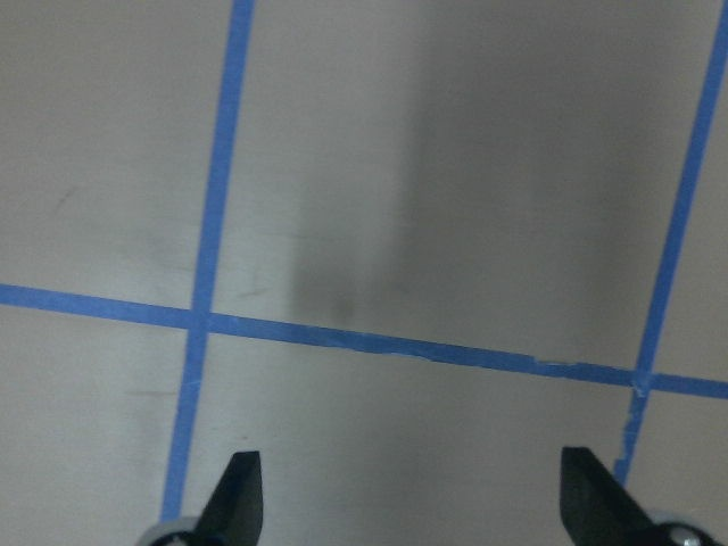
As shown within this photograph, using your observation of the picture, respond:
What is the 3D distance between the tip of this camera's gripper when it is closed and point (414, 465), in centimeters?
13.5

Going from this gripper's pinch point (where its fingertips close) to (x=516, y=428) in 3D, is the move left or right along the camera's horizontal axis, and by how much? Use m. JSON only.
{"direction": "right", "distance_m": 0.070}

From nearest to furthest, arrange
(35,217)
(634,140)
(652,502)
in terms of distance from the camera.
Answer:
(35,217) < (634,140) < (652,502)

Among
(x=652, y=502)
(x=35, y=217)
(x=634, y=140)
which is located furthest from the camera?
(x=652, y=502)

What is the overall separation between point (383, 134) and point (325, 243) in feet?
0.200

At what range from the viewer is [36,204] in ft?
0.818

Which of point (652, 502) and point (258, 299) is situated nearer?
point (258, 299)

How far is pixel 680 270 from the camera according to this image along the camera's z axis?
0.935 ft

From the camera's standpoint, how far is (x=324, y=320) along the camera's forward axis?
27.0 cm

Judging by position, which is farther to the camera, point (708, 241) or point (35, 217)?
point (708, 241)

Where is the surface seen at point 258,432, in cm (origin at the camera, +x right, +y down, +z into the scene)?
(-5.6, 8.2, 27.5)

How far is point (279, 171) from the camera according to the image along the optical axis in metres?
0.258

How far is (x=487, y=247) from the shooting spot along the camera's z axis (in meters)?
0.273

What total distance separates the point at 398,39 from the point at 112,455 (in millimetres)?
253

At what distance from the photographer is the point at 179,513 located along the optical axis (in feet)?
0.908

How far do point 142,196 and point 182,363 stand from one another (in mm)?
85

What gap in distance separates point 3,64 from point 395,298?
21.3 cm

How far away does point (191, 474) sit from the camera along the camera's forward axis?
275mm

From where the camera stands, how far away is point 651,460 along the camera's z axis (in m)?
0.299

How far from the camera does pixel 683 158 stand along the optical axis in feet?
0.907

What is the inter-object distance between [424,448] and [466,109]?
0.179 metres

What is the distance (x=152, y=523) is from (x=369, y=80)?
0.253 m

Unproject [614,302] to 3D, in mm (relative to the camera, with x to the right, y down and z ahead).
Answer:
(133, 14, 284)

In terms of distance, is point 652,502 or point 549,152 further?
point 652,502

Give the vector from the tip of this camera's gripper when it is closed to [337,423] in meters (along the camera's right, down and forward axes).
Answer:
(-0.028, 0.021, 0.118)

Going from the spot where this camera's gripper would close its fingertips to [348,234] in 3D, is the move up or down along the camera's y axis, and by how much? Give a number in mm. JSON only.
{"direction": "up", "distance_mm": 78}

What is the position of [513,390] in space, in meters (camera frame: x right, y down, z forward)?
(0.079, 0.063, 0.285)
